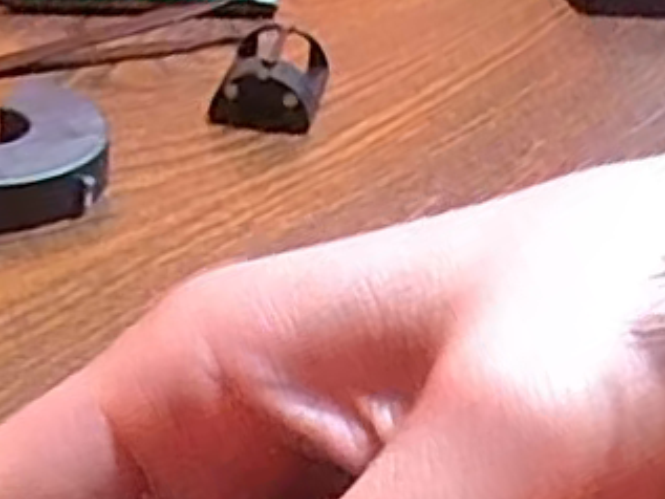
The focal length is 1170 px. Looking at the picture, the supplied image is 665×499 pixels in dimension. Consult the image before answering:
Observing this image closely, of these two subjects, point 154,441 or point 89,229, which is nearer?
point 154,441

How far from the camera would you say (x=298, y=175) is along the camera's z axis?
32.3 cm

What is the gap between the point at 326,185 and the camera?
0.319m

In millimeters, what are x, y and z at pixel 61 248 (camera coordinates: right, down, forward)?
(-64, 0, 275)

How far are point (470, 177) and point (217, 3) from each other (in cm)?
13.1

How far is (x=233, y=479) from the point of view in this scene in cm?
14.2

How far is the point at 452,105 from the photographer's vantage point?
0.376 meters

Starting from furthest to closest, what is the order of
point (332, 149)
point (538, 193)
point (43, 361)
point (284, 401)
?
1. point (332, 149)
2. point (43, 361)
3. point (538, 193)
4. point (284, 401)

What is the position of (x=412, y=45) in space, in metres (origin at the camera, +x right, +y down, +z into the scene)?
(0.027, -0.071, 0.414)

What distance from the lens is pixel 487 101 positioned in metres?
0.383

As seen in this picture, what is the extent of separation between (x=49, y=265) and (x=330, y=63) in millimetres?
152

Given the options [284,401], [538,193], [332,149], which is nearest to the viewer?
[284,401]

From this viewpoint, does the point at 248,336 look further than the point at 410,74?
No

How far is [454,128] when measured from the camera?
362 mm

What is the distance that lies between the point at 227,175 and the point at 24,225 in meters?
0.061

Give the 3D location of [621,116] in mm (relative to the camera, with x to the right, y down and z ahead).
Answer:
(92, -42, 383)

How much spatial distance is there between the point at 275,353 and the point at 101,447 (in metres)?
0.024

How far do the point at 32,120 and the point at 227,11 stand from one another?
0.426 ft

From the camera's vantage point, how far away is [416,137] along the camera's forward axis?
353mm

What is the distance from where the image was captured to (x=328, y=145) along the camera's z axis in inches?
13.41

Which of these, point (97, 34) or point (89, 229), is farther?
point (97, 34)

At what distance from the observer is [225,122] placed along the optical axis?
0.347 m

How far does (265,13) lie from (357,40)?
0.116 ft
